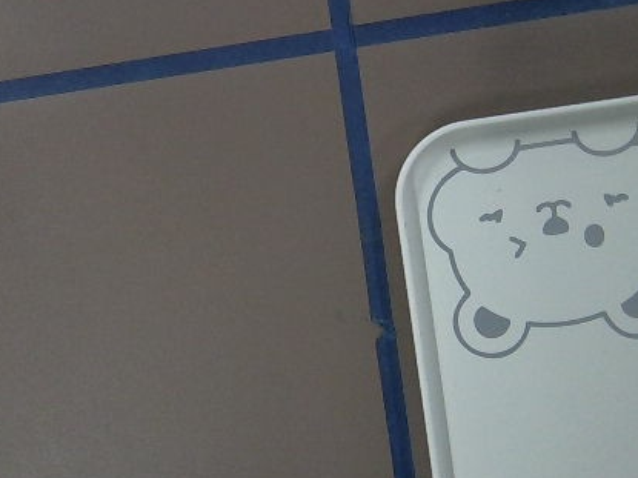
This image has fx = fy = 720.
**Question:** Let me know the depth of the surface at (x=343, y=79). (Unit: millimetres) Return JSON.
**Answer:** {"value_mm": 327}

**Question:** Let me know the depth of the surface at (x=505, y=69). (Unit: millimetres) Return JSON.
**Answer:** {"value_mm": 326}

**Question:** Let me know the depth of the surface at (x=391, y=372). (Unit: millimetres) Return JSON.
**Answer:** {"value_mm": 340}

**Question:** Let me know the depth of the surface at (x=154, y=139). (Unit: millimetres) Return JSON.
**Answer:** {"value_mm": 329}

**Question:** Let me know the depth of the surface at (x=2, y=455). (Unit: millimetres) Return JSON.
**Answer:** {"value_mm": 344}

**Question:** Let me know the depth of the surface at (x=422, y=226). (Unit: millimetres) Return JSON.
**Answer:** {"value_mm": 332}

